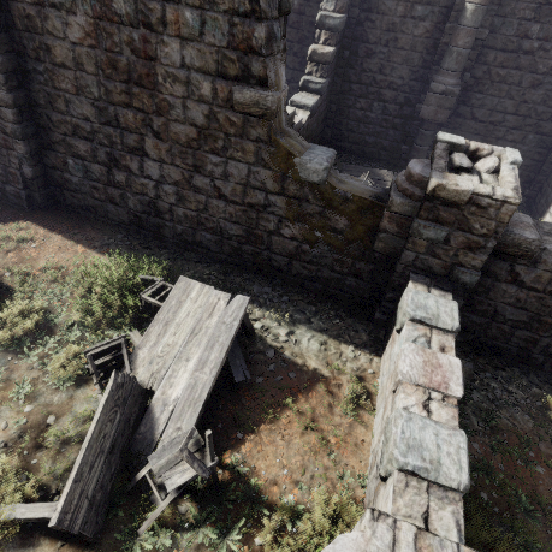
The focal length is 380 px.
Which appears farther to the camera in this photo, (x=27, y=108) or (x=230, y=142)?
(x=27, y=108)

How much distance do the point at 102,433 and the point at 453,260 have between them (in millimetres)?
5810

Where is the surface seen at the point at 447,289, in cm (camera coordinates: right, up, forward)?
(298, -21, 656)

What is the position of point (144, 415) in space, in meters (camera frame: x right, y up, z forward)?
(-1.82, -1.91, 5.71)

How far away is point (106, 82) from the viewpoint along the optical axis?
693 cm

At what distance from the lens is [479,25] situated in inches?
441

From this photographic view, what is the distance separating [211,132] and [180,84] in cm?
94

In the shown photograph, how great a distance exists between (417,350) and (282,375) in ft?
7.87

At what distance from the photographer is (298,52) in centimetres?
1390

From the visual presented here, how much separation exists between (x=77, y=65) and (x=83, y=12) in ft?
3.19

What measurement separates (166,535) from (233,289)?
4290 millimetres

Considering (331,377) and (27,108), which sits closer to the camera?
(331,377)

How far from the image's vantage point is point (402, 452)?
4380mm

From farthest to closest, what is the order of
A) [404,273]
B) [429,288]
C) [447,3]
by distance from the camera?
[447,3] > [404,273] > [429,288]

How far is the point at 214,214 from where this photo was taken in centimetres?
807

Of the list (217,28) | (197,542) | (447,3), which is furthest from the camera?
(447,3)

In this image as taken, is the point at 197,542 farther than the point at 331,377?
No

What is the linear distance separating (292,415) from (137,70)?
21.0 ft

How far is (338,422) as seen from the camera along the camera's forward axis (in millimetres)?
6268

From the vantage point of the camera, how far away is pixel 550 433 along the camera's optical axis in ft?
21.5

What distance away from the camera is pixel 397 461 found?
432 centimetres

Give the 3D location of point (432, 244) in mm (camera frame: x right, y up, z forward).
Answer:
(2673, 552, 6418)

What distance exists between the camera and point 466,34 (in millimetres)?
11325
